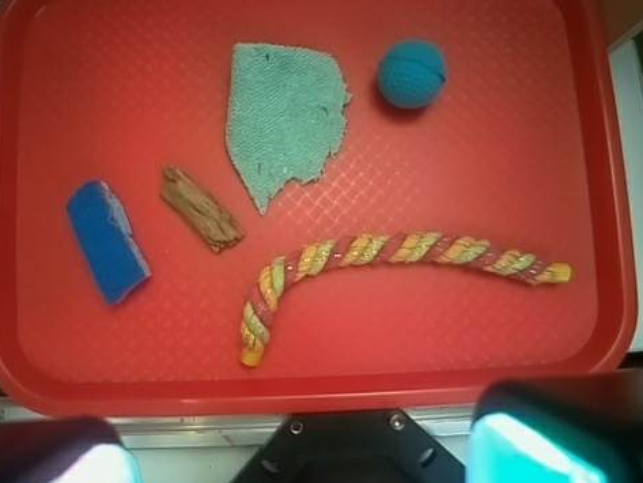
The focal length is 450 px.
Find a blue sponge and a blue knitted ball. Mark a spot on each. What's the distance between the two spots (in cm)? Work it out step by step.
Blue sponge: at (108, 242), depth ~ 25.7 cm
Blue knitted ball: at (409, 72), depth ~ 25.3 cm
Offset across the image ~ 19.9 cm
Depth offset = 25.7 - 25.3 = 0.4 cm
Straight-line distance = sqrt(offset across the image**2 + depth offset**2) = sqrt(19.9**2 + 0.4**2) = 19.9 cm
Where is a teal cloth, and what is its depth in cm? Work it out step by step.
Position in the image: (284, 123)
Edge pixels: (282, 190), (294, 46)
Apparent size = sqrt((294 - 282)**2 + (190 - 46)**2) = 144 px
Physical size ~ 8.6 cm
Distance = focal length * physical size / apparent size = 450 * 8.6 / 144 = 26.9 cm
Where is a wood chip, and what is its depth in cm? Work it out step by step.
Position in the image: (200, 210)
Edge pixels: (163, 173), (235, 244)
Apparent size = sqrt((235 - 163)**2 + (244 - 173)**2) = 101 px
Physical size ~ 6.1 cm
Distance = focal length * physical size / apparent size = 450 * 6.1 / 101 = 27.2 cm
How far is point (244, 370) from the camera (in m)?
0.27
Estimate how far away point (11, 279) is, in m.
0.27
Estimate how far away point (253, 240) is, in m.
0.28
